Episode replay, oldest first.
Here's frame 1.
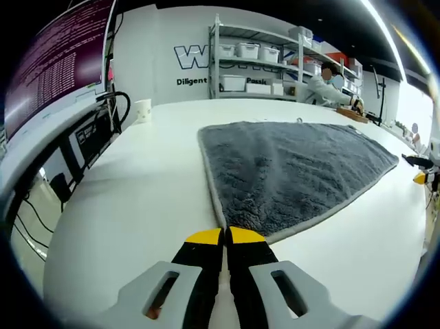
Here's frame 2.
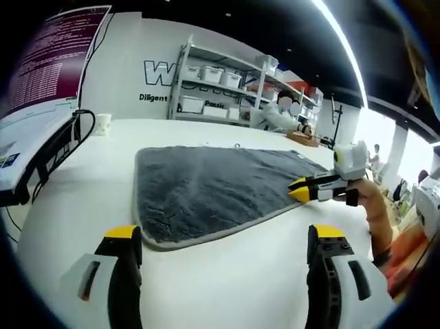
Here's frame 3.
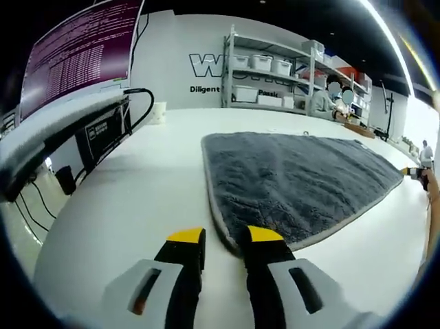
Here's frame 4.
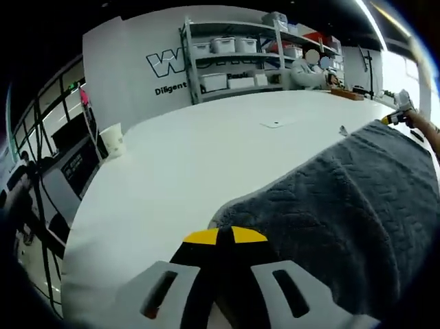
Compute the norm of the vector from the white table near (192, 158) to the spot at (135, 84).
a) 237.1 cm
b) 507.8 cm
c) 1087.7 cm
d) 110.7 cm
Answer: a) 237.1 cm
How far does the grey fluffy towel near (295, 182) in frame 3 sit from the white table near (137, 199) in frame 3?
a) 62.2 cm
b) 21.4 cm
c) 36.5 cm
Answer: b) 21.4 cm
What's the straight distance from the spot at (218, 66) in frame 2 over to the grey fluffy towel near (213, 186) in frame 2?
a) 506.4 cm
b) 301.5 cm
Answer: b) 301.5 cm
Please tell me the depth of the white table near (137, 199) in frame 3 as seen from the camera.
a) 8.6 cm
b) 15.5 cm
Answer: b) 15.5 cm
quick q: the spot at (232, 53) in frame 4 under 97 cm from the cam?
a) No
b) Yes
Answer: a) No
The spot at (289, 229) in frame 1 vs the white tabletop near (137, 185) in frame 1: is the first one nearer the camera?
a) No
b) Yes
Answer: b) Yes
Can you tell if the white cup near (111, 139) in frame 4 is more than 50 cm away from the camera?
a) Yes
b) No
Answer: b) No
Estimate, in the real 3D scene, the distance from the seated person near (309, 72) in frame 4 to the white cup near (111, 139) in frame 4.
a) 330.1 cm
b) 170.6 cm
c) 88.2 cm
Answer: b) 170.6 cm
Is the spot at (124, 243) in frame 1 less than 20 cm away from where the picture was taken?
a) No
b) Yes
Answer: b) Yes
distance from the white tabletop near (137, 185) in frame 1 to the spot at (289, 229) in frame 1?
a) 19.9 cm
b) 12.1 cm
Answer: a) 19.9 cm
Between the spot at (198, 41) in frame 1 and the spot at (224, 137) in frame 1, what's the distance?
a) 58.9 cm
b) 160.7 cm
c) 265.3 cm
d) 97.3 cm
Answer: c) 265.3 cm
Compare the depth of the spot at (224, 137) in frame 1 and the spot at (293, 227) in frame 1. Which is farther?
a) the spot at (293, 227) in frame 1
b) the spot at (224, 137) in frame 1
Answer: b) the spot at (224, 137) in frame 1
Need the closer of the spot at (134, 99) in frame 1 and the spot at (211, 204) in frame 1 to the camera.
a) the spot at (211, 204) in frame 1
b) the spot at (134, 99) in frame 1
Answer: a) the spot at (211, 204) in frame 1
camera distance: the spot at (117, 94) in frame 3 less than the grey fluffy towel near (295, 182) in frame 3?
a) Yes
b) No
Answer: a) Yes
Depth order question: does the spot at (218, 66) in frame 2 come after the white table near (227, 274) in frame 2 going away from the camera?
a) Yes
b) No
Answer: a) Yes
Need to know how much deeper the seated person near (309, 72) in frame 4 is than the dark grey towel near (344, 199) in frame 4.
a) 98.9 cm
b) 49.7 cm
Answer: a) 98.9 cm
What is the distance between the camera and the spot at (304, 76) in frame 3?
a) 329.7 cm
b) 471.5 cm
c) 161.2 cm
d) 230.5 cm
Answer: d) 230.5 cm
